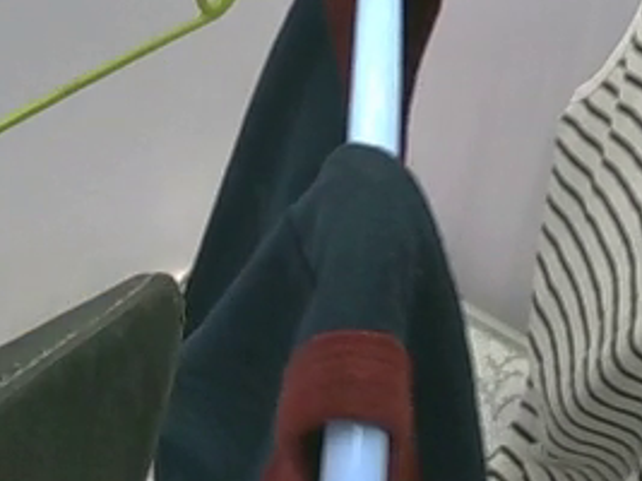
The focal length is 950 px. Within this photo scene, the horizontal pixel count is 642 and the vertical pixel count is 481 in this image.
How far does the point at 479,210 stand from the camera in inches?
31.74

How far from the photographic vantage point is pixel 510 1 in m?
0.676

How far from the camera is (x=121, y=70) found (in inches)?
27.09

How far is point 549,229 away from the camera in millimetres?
580

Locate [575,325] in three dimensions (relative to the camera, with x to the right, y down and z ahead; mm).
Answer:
(145, 48, 526)

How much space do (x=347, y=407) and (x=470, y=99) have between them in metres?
0.605

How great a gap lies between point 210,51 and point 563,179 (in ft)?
1.054

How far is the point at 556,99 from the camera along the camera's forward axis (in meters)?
0.692

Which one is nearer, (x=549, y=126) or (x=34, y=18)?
(x=34, y=18)

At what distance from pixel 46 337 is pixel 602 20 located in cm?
58.5

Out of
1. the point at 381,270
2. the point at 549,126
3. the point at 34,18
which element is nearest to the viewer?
the point at 381,270

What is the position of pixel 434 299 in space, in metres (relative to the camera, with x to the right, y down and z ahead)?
(0.024, 0.012, 0.194)

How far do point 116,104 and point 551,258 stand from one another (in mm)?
332

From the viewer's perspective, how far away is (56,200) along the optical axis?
0.700m

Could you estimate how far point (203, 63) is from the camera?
752 millimetres

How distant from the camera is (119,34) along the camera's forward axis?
2.194ft

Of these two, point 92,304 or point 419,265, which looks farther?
point 419,265

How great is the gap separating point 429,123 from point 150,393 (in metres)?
0.674

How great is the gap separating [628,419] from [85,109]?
0.424 metres

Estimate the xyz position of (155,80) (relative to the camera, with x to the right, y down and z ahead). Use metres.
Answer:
(-0.121, -0.120, 0.719)

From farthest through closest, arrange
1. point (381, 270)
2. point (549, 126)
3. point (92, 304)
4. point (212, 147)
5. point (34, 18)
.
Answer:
point (212, 147) → point (549, 126) → point (34, 18) → point (381, 270) → point (92, 304)

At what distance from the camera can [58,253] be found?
2.388 ft

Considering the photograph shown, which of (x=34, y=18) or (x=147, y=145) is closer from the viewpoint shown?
(x=34, y=18)
